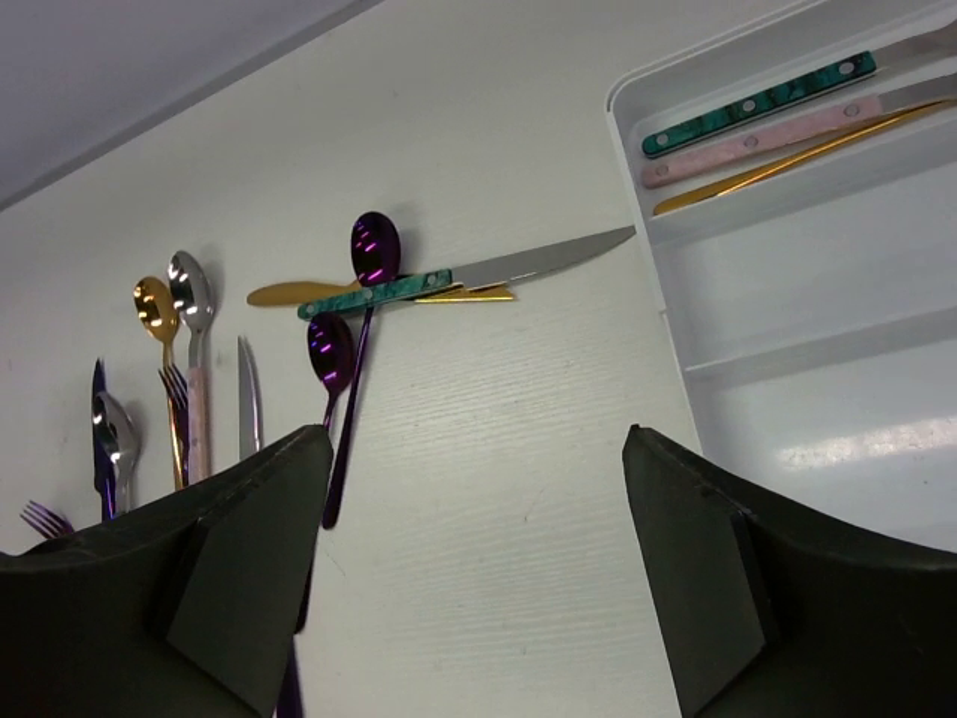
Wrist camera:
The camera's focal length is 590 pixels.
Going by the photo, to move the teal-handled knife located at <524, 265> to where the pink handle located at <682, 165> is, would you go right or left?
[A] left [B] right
B
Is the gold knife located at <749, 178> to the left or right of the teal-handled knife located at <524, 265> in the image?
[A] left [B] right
B
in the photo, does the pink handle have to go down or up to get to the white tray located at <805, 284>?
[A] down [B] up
A
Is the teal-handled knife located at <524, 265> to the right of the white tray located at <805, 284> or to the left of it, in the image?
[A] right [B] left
B
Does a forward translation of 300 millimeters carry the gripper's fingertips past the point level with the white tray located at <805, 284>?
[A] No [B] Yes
B
